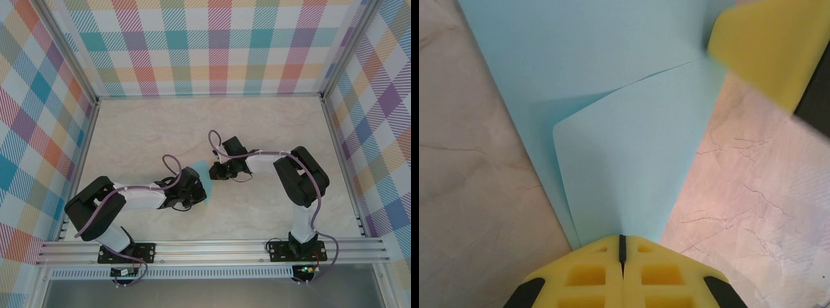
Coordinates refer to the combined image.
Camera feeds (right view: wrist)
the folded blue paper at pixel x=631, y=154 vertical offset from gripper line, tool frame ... Up 34 mm.
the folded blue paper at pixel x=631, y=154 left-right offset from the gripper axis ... Right 3 mm.
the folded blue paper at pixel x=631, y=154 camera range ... 88 mm.
